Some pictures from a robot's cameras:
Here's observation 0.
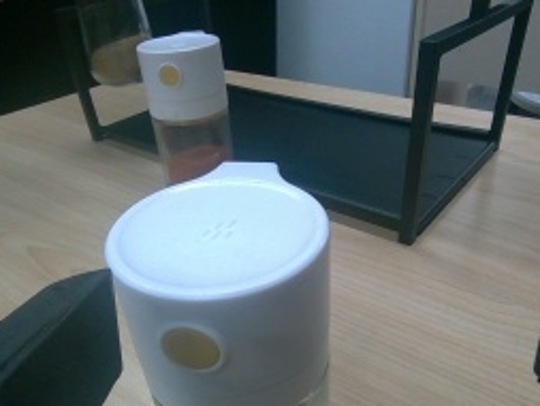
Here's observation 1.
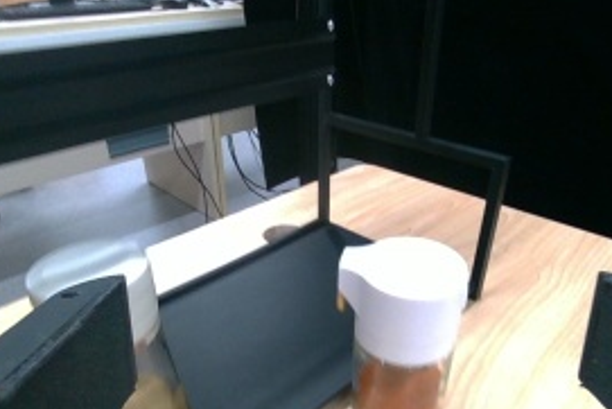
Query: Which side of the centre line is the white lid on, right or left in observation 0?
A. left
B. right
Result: A.
